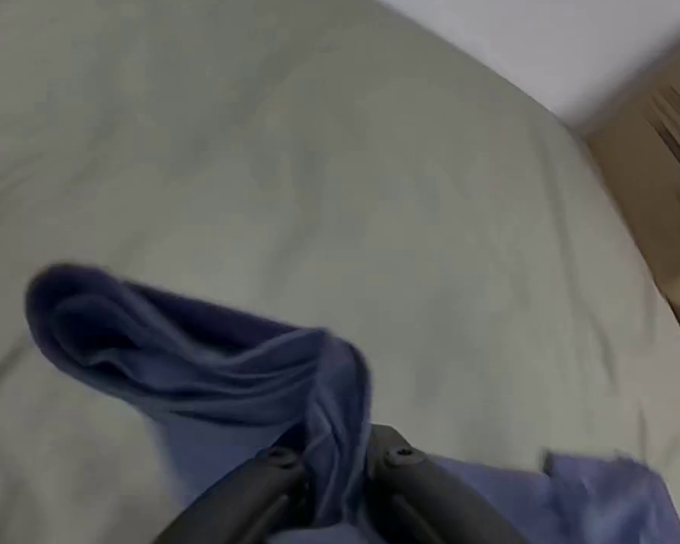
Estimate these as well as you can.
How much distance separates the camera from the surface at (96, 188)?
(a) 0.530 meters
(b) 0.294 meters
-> b
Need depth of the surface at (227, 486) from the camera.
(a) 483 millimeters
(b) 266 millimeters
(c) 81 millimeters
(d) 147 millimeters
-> c
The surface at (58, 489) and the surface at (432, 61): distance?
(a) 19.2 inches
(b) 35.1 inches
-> b
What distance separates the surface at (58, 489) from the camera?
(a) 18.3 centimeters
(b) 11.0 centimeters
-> a
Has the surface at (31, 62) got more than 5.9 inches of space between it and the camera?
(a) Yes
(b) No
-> a
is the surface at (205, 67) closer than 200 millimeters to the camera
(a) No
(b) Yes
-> a
